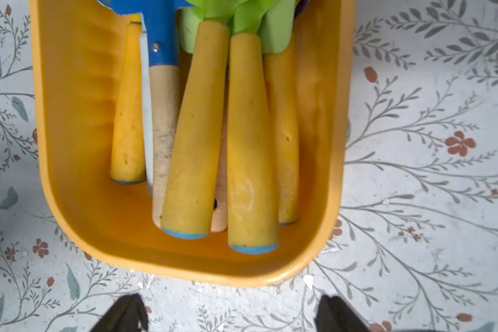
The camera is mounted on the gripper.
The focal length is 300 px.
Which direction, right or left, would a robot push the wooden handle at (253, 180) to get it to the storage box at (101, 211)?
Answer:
left
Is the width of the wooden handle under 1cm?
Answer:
no
